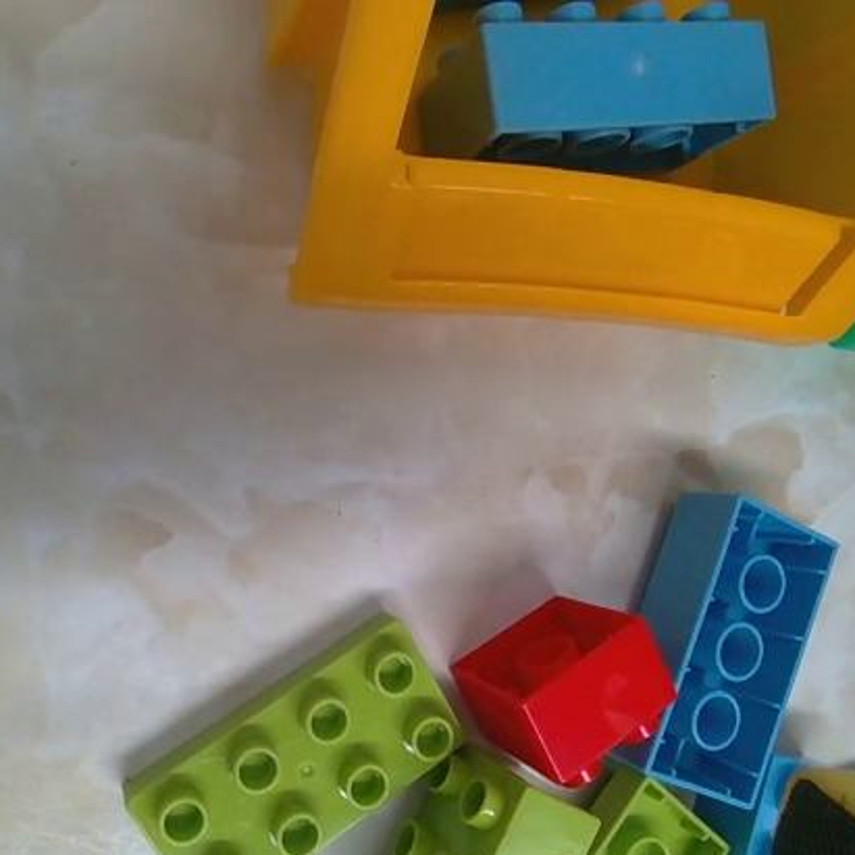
Input: If the gripper moved a little to the left in this view, would it get closer to the blue brick located at (739, 643)?
A) no
B) yes
Output: A)
Input: To set a cup down as far from the blue brick located at (739, 643) as possible, which side of the image should it go on, left or right?
A) right
B) left
Output: B)
Input: Which side edge, left or right, could the small red brick located at (566, 683) reach with the shorter sideways trip?
A) right
B) left
Output: A)
